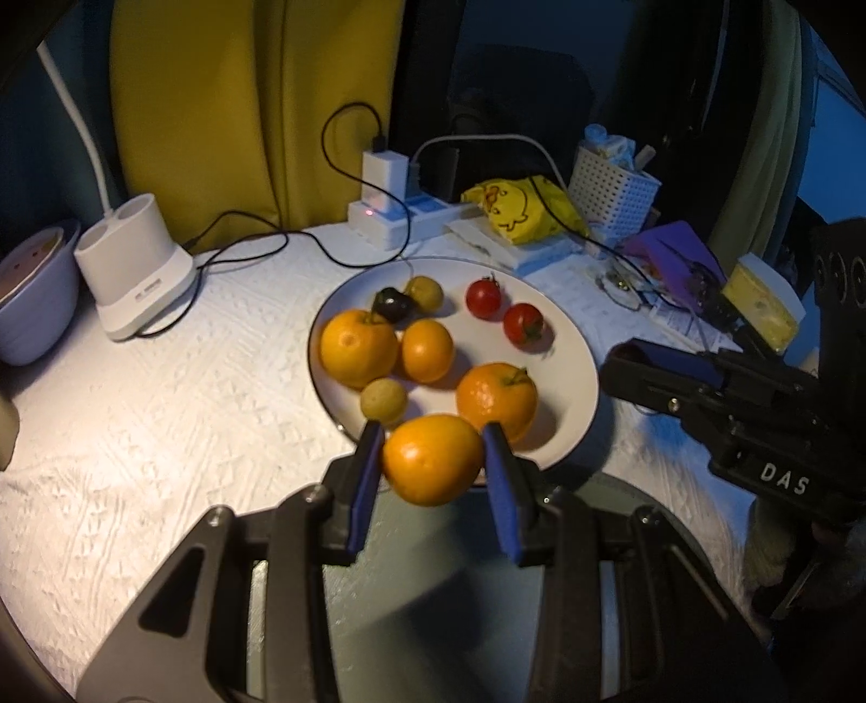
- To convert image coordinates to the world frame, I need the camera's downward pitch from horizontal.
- 47 degrees
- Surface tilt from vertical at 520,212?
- 31 degrees
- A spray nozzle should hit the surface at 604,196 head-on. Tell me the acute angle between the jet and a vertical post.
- 88 degrees
